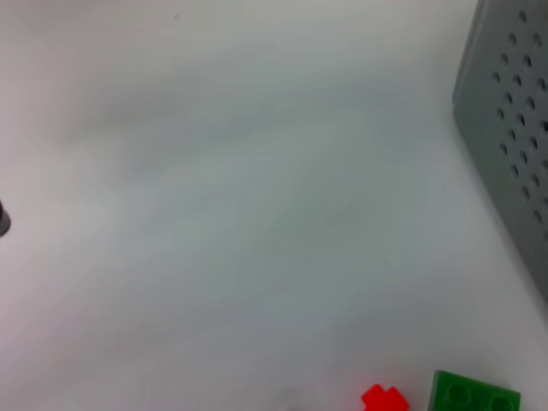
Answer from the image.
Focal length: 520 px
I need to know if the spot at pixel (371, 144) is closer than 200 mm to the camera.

no

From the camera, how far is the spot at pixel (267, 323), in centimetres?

23.0

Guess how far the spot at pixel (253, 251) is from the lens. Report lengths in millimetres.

245

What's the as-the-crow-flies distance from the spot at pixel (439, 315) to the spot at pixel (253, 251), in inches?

3.4

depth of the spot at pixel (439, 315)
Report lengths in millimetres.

225

